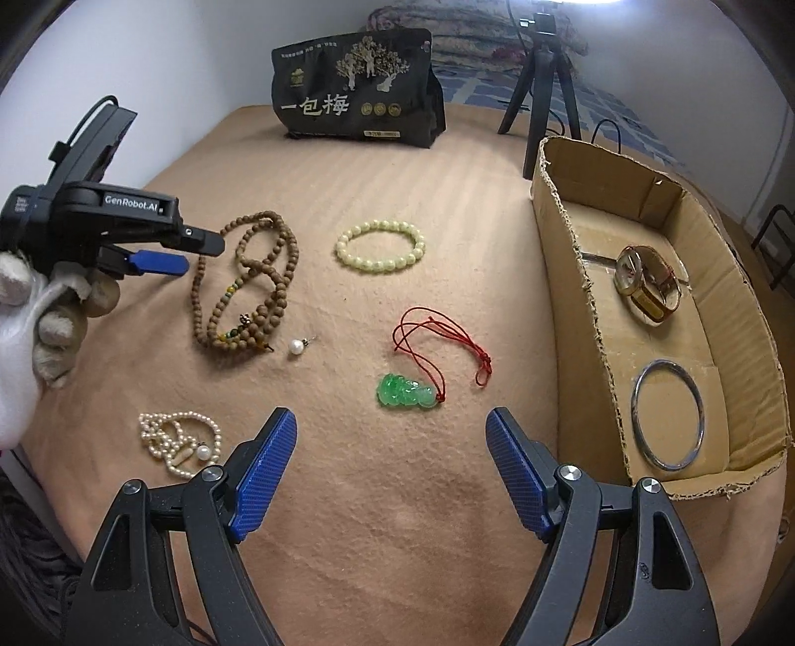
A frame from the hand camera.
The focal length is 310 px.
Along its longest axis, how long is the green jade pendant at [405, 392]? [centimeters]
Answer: About 3.1 cm.
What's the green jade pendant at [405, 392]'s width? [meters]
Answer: About 0.016 m.
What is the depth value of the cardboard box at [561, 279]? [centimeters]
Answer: About 14.8 cm.
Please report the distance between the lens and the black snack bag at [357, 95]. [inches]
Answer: About 11.3 in.
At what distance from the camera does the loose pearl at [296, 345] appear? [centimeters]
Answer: About 17.0 cm.
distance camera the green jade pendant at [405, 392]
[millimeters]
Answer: About 152 mm.
